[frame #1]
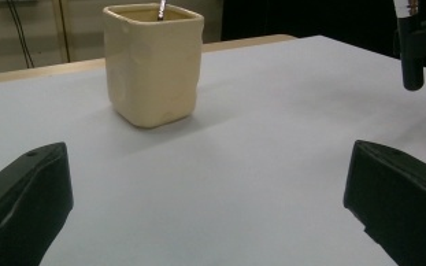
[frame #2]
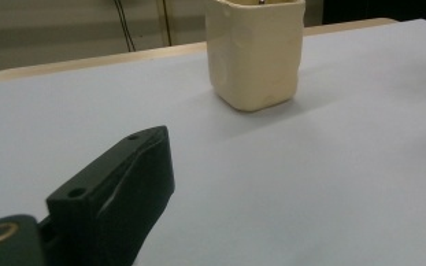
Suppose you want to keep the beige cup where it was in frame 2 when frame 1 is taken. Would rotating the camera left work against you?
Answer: No.
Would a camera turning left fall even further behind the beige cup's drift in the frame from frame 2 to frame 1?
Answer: No.
